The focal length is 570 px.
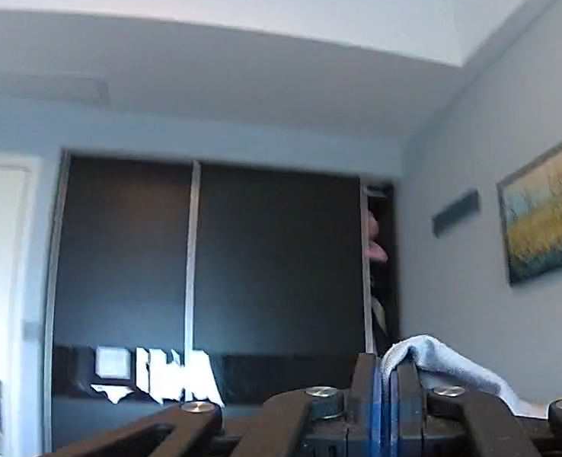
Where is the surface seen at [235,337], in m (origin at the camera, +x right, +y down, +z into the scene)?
(-0.227, 0.522, 2.712)

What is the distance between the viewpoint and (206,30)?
212.8 cm

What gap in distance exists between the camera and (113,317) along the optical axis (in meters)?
2.614

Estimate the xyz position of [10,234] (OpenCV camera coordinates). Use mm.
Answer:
(-1345, 27, 2581)

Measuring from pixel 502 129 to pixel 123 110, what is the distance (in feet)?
5.919

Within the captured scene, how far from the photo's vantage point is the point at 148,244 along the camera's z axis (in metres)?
2.748

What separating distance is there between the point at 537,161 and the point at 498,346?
71.9cm

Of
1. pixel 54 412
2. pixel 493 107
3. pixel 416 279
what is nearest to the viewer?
pixel 493 107

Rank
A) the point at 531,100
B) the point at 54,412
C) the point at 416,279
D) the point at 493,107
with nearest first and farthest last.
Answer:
the point at 531,100 → the point at 493,107 → the point at 54,412 → the point at 416,279

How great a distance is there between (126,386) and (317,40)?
1.752 meters

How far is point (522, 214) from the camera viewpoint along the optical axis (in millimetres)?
1889

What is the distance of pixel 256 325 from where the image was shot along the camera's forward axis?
275.3 cm

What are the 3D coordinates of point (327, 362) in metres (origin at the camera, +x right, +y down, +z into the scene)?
(0.221, 0.662, 2.766)

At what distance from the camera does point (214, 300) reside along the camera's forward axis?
2.741m

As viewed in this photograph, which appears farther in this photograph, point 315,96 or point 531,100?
point 315,96

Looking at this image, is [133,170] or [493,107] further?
[133,170]

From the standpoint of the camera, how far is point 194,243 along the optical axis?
2.795 meters

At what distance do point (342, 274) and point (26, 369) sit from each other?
5.448 ft

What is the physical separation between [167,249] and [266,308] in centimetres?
56.9

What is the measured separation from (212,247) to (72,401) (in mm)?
1025

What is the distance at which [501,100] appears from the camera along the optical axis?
6.899 feet

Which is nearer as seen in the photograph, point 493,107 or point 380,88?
point 493,107

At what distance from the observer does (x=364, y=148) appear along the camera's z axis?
10.081 ft
